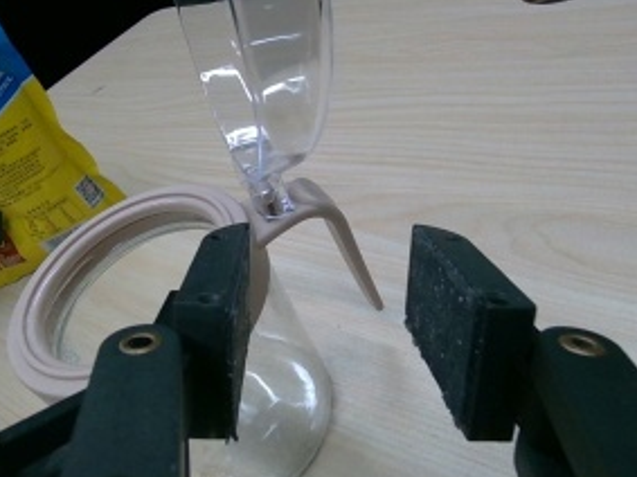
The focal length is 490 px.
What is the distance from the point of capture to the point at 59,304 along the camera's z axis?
0.16m

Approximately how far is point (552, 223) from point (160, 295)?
0.20 meters

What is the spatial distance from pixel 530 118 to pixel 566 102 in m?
0.02

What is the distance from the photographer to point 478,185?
261mm

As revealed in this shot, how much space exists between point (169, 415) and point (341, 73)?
14.71 inches

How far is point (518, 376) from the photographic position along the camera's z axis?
0.08 metres

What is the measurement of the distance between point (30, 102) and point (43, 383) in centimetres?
22.3

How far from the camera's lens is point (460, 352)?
0.264ft

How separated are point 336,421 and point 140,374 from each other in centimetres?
14.3

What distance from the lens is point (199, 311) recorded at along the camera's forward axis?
0.237ft

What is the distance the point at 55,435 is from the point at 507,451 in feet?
0.50

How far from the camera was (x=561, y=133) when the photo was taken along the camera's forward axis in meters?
0.27

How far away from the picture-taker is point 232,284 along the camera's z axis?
0.265ft

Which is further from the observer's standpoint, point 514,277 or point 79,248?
point 514,277

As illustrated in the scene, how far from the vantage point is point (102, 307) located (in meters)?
0.28

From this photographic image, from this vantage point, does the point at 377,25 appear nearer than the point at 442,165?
No

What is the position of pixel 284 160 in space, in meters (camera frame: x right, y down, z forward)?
(-0.008, -0.018, 0.115)

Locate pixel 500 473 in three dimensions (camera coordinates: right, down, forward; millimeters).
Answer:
(60, 78, 165)

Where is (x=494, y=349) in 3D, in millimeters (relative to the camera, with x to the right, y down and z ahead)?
(26, 17, 75)

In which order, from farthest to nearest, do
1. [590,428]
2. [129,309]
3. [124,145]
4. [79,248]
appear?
1. [124,145]
2. [129,309]
3. [79,248]
4. [590,428]

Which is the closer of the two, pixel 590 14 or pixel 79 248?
pixel 79 248

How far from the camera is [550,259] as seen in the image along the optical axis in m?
0.22

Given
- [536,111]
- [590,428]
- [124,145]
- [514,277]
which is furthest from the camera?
[124,145]
